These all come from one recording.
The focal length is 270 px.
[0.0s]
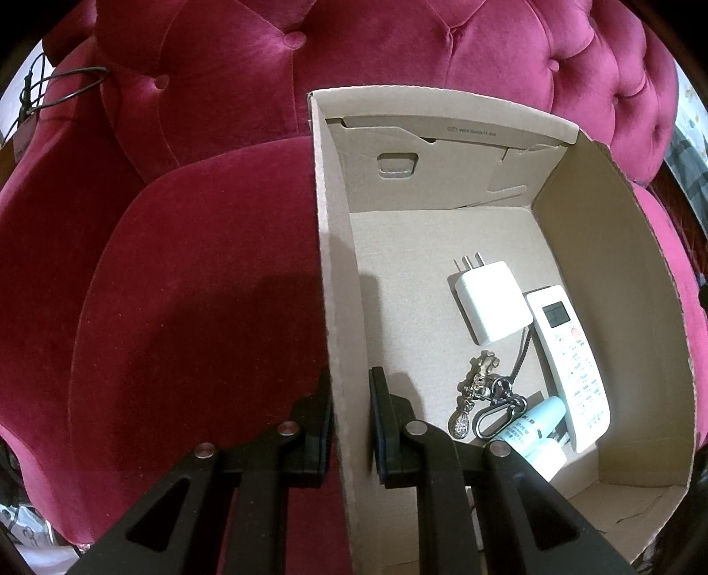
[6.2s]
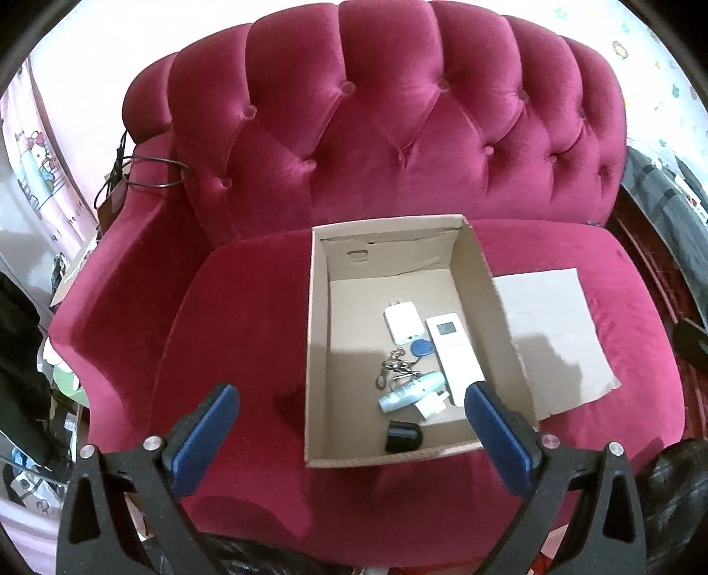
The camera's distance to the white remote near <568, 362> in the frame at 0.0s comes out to 5.9 inches.
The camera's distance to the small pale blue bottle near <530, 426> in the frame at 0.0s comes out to 5.3 inches.
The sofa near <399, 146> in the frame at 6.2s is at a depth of 17.0 inches.
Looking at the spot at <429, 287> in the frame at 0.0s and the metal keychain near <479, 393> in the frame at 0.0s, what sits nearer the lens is the metal keychain near <479, 393> in the frame at 0.0s.
